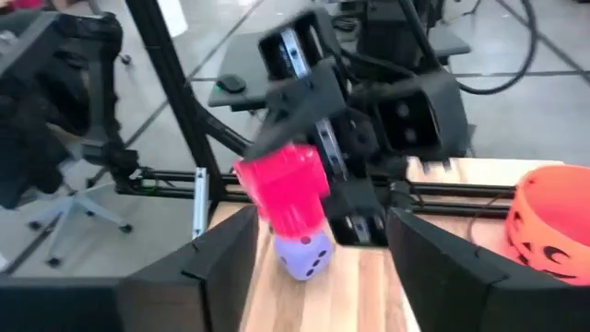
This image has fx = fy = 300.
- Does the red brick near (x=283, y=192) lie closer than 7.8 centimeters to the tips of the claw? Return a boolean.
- True
